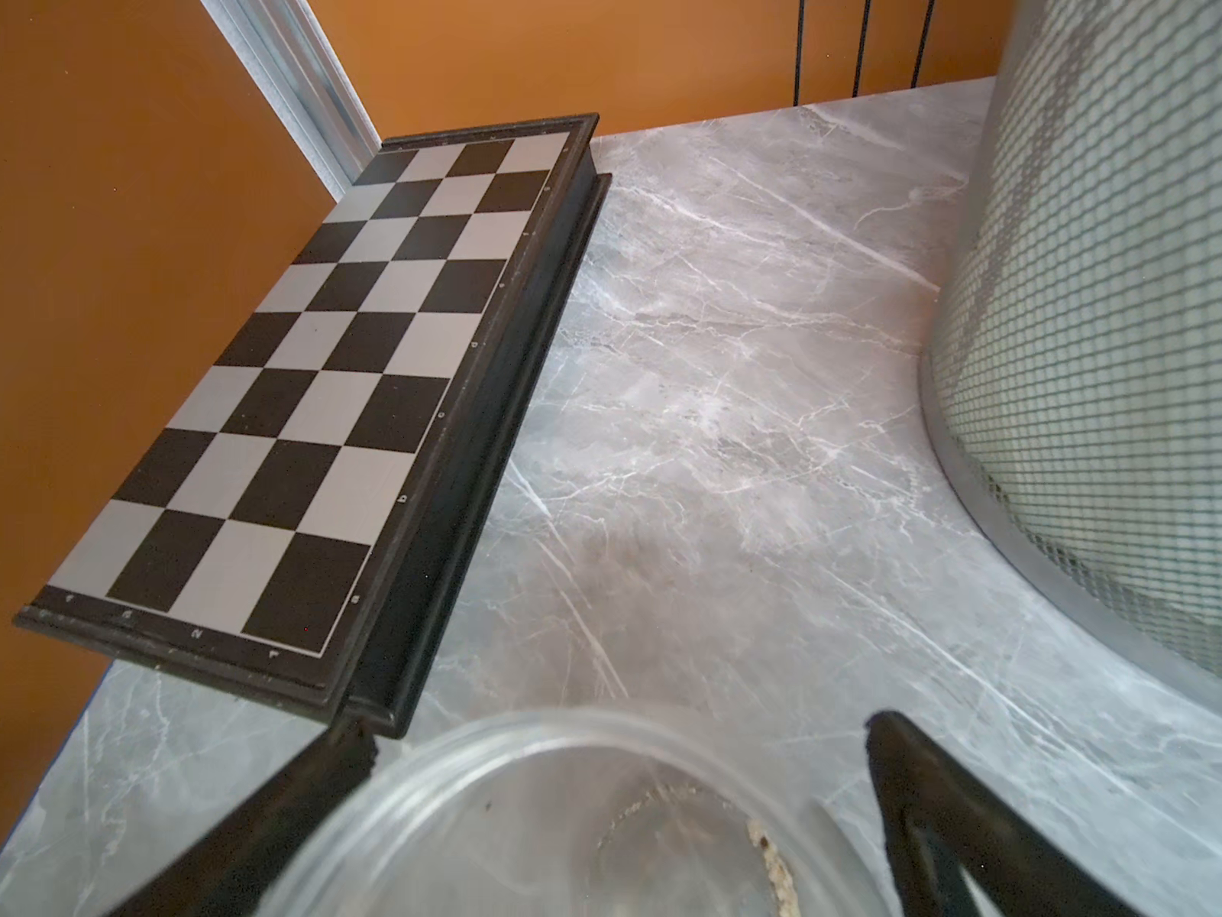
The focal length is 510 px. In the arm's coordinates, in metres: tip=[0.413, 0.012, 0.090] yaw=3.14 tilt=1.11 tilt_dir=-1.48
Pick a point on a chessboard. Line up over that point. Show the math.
Chessboard: at (269, 558)
Going straight down, the gripper lands at: (672, 783)
Error right in the picture: about -0.139 m
Error up in the picture: about 0.066 m
Picture right, in the arm's axes = (cos(yaw), sin(yaw)) = (cos(3.14), sin(3.14)) = (-1.000, 0.002)
Picture up, in the arm's axes = (-sin(yaw), cos(yaw)) = (-0.002, -1.000)
Move = error right * picture right + error up * picture up = -0.139 * (-1.000, 0.002) + 0.066 * (-0.002, -1.000) = (0.139, -0.066) m
New position = tip + move = (0.413, 0.012) + (0.139, -0.066) = (0.552, -0.054) m
Distance to move = sqrt(0.139^2 + (-0.066)^2) = 0.154 m
Lined up before moving (within 0.02 m)? 0.154 >= 0.02, so no
